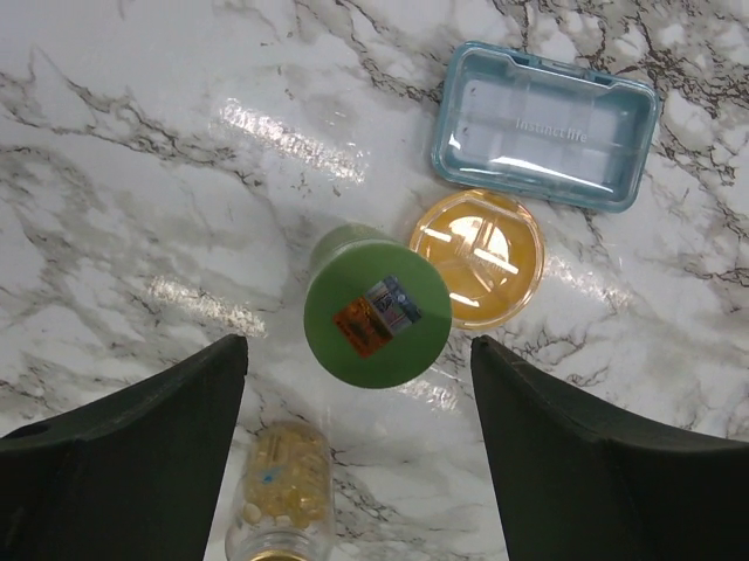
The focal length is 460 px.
Prompt: Is the blue container at column 536, row 127 lost if only the right half of the frame is kept?
Response: no

Prompt: Which thirds line would the blue container at column 536, row 127 have to cross the centre of the frame to reach: left or right?
Response: left

